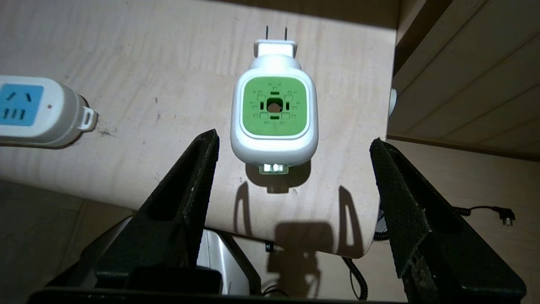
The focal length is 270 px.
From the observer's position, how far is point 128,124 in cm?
24.4

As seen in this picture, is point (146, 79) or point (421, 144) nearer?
point (146, 79)

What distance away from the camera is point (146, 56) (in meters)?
0.259

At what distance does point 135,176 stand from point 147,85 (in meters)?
0.085

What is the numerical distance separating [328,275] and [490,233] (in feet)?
1.918

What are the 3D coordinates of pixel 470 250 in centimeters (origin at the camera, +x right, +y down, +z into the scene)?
(5.2, 2.5, 7.1)

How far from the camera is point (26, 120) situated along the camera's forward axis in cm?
21.6

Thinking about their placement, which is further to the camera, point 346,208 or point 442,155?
point 442,155

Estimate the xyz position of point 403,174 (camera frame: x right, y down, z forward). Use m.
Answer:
(0.048, 0.007, 0.100)

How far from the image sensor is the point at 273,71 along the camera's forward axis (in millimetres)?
158

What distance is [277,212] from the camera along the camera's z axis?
0.226m

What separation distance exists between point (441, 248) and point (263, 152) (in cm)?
9.5

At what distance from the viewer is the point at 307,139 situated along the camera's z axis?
151 mm

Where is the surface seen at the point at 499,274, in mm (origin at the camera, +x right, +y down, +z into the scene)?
(54, 29, 65)

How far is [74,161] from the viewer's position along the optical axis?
0.239m

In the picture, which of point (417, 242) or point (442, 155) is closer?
point (417, 242)

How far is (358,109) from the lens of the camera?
24.4 centimetres

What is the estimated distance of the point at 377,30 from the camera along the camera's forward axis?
0.261m

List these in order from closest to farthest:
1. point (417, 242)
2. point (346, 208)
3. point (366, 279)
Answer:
point (417, 242)
point (346, 208)
point (366, 279)

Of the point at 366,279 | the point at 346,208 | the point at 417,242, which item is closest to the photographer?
the point at 417,242

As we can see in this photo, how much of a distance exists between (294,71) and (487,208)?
1137mm

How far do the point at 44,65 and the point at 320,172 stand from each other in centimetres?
28.0

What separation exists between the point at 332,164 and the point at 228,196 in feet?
0.305
